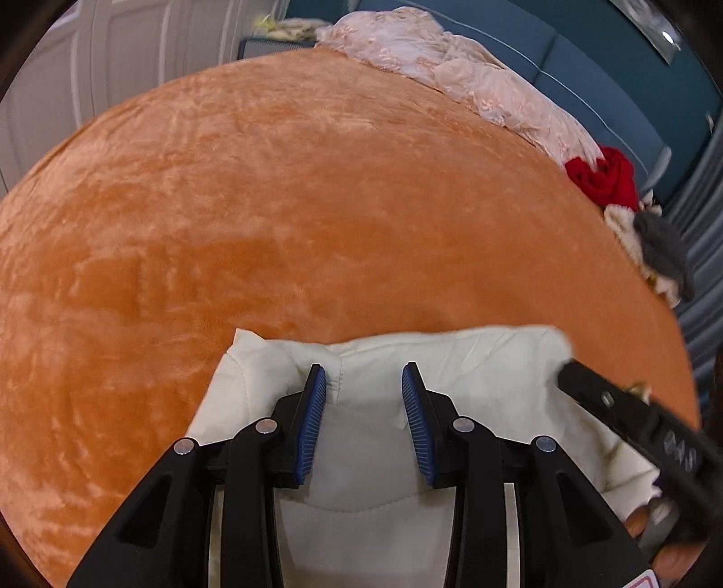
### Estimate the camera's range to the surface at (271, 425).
From the look of it, the surface at (271, 425) is 74 mm from the camera.

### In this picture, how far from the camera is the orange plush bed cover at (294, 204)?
The camera is separated from the orange plush bed cover at (294, 204) by 192 mm.

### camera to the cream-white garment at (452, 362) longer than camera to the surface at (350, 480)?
yes

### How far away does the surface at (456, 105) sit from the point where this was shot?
The camera's distance to the surface at (456, 105) comes out to 640 mm.

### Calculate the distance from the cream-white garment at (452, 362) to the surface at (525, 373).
The distance from the cream-white garment at (452, 362) to the surface at (525, 373) is 51 mm.

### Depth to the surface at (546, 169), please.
The camera's distance to the surface at (546, 169) comes out to 584 mm.

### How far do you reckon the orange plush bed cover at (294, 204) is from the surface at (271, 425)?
The orange plush bed cover at (294, 204) and the surface at (271, 425) sit about 162 mm from each other.

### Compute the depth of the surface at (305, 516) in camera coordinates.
Along the camera's viewing axis, the surface at (305, 516) is 85 mm out.

